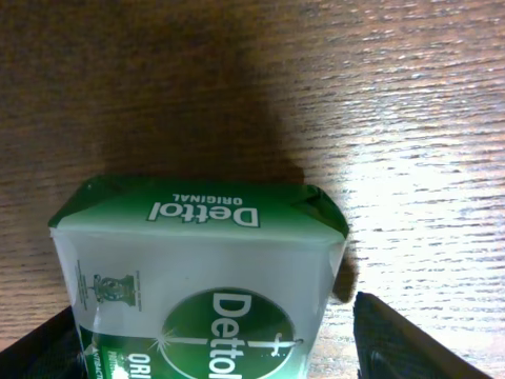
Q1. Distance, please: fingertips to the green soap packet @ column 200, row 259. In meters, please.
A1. Distance is 0.041 m.

